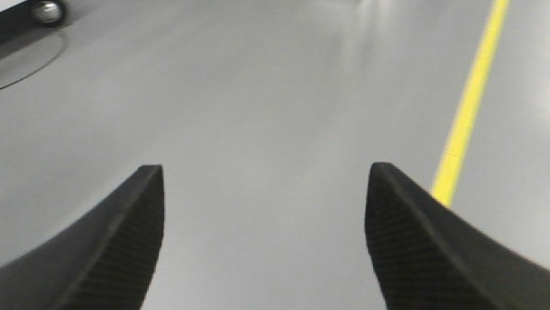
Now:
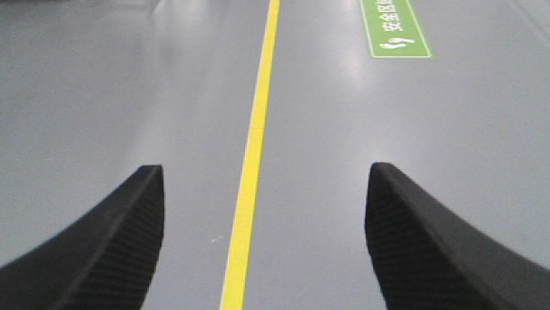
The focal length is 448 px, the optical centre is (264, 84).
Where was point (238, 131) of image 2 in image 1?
[431, 153]
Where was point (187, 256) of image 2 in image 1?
[357, 270]
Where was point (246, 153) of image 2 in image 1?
[437, 180]
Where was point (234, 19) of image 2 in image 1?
[444, 29]
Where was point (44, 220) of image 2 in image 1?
[230, 182]
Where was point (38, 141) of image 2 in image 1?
[236, 107]
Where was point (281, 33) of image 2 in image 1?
[499, 55]
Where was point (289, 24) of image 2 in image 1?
[511, 47]
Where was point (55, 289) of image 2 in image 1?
on the gripper
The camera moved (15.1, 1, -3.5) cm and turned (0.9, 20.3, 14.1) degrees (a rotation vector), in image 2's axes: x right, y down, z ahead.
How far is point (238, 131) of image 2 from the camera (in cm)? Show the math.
Match in image 1: (431, 153)
Lens distortion: small
Corrected for the turn = (431, 153) rotated by (-0.9, -20.3, -14.1) degrees = (278, 134)
Parallax in x = 278 − 238 = 40 px
Pixels from centre = 278 − 264 = 14 px
Depth = (focal length × move right − pixels from centre × move ahead) ÷ parallax = (448 × 15.1 − 14 × (-3.5)) ÷ 40 = (6764.8 − (-49)) ÷ 40 = 6813.8 ÷ 40 = 170.3 cm
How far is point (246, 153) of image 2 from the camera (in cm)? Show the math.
Match in image 1: (437, 180)
Lens distortion: small
Corrected for the turn = (437, 180) rotated by (-0.9, -20.3, -14.1) degrees = (289, 157)
Parallax in x = 289 − 246 = 43 px
Pixels from centre = 289 − 264 = 25 px
Depth = (focal length × move right − pixels from centre × move ahead) ÷ parallax = (448 × 15.1 − 25 × (-3.5)) ÷ 43 = (6764.8 − (-87.5)) ÷ 43 = 6852.3 ÷ 43 = 159.4 cm
